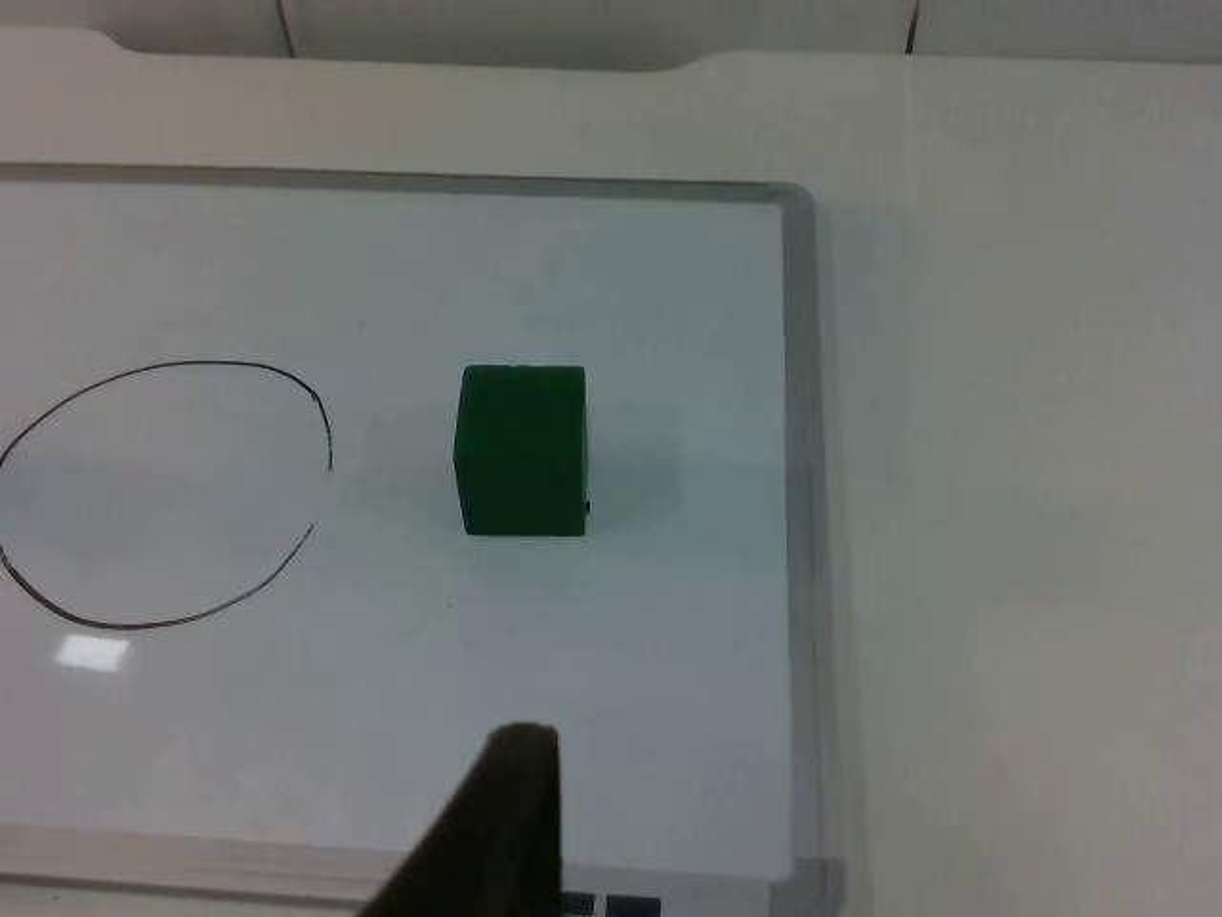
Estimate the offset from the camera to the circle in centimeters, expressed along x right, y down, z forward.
(-18.8, -0.2, 49.4)
